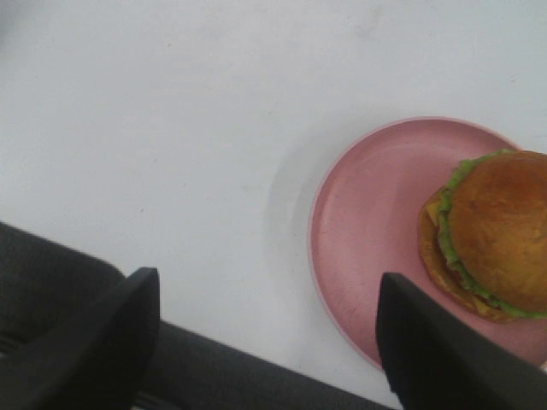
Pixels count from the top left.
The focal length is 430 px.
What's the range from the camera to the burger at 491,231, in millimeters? 259mm.
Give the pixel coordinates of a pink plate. 367,231
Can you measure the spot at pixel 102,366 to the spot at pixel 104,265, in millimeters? 268mm.
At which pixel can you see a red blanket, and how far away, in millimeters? I'd need a view that shows the red blanket, and this one doesn't.
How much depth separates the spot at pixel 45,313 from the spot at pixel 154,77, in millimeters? 62mm.
